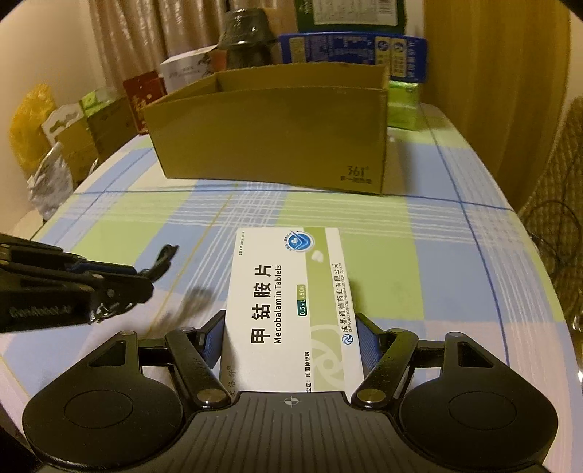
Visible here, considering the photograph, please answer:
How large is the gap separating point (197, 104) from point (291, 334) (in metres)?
0.300

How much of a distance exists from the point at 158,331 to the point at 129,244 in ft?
0.490

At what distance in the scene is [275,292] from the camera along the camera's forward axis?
0.136 m

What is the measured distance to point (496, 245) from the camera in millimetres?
236

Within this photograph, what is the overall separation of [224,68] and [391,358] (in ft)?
2.069

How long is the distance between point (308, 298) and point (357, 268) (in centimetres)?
11.6

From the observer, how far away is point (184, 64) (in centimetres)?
46.7

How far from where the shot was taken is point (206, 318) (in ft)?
0.704

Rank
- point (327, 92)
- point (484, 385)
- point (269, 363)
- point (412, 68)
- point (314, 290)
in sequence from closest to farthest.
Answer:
1. point (484, 385)
2. point (269, 363)
3. point (314, 290)
4. point (327, 92)
5. point (412, 68)

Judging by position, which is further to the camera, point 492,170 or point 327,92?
point 492,170

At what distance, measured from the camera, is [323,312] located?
5.06 inches

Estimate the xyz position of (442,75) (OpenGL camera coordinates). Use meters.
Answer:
(0.390, 0.453, -0.512)

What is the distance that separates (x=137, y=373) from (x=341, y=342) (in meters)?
0.087

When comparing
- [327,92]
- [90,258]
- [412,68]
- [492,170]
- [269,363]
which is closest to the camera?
[269,363]

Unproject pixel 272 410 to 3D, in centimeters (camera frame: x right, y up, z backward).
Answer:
(-0.4, -3.6, -5.3)

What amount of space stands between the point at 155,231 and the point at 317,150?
0.220 metres

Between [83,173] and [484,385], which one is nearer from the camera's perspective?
[484,385]

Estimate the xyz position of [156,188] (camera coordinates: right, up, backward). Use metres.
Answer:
(-0.215, 0.100, -0.391)

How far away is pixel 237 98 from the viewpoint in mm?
271

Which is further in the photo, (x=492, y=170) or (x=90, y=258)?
(x=492, y=170)

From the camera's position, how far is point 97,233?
0.325 meters

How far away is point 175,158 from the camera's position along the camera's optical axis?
36.9cm

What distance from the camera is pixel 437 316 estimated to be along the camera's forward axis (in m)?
0.191
